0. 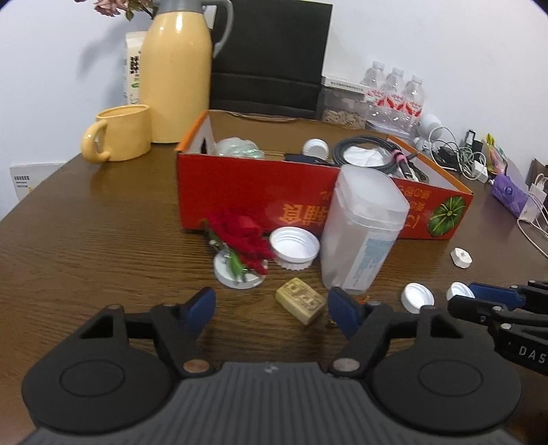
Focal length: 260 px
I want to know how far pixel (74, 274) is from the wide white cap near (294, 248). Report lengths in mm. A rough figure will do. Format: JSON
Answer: {"value_mm": 192}
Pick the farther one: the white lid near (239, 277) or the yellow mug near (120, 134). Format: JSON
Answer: {"value": "yellow mug"}
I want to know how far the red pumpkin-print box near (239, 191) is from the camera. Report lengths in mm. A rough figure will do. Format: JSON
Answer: {"value_mm": 200}
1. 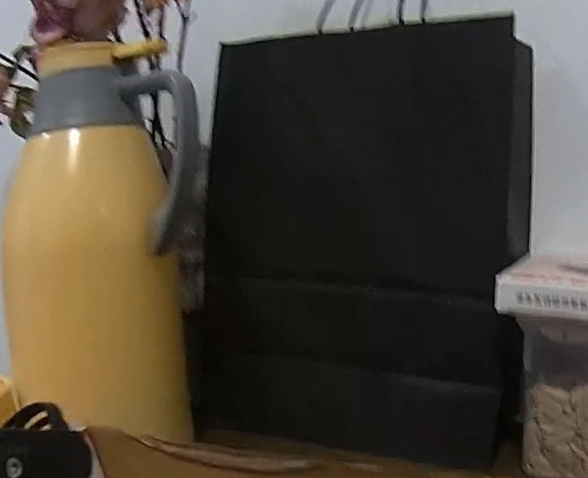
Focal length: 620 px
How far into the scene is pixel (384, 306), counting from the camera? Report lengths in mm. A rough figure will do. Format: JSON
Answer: {"value_mm": 450}
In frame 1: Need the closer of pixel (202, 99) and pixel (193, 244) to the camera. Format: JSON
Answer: {"value": "pixel (193, 244)"}
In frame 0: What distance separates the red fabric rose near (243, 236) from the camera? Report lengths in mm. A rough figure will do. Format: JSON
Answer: {"value_mm": 175}
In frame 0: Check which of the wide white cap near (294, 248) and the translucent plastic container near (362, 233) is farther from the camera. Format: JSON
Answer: {"value": "wide white cap"}
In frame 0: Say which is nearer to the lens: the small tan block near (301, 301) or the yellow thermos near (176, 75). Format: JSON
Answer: {"value": "small tan block"}
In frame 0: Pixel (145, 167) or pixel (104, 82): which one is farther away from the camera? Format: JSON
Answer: {"value": "pixel (104, 82)"}
